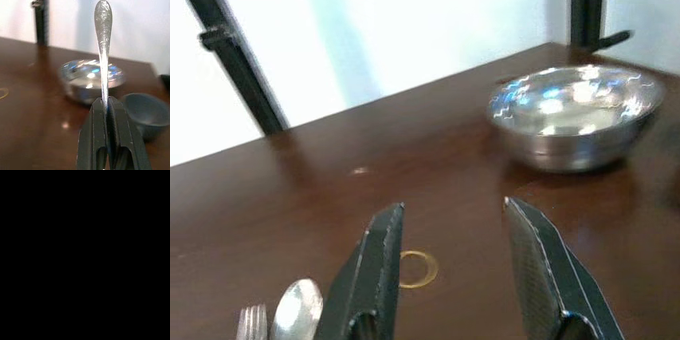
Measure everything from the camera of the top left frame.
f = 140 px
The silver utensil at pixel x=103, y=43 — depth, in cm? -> Approx. 11.5 centimeters
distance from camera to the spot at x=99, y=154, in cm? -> Approx. 6.4 centimeters
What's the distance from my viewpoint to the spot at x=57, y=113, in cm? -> Approx. 29.7 centimeters
